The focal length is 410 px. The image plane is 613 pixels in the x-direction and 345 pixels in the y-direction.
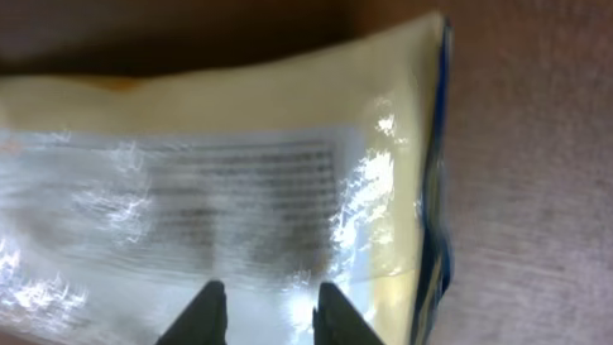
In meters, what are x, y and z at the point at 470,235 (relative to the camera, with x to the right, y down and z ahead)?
(0.056, 0.022, 0.148)

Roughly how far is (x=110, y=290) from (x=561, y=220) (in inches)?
6.92

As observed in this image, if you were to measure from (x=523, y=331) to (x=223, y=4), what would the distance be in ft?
0.520

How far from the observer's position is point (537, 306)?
6.12 inches

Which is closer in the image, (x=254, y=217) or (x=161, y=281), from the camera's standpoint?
(x=254, y=217)

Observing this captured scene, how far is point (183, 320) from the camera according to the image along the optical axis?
0.072 m

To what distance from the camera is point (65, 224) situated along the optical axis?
0.534 feet

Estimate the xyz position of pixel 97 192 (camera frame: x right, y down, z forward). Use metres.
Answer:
(-0.081, 0.008, 0.152)

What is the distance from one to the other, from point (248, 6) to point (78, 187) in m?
0.095

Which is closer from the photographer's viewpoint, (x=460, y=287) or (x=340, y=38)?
(x=340, y=38)

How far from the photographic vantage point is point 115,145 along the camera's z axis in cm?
13.9

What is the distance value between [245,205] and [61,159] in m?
0.073

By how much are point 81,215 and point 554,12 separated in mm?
175

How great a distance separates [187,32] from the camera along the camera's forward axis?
0.440 feet

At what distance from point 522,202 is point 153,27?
5.39 inches

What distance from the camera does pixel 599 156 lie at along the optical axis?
130mm

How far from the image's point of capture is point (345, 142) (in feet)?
0.426

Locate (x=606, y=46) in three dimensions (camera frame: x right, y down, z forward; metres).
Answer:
(0.082, -0.035, 0.118)

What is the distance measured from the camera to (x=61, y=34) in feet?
0.467

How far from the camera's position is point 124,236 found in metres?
0.160
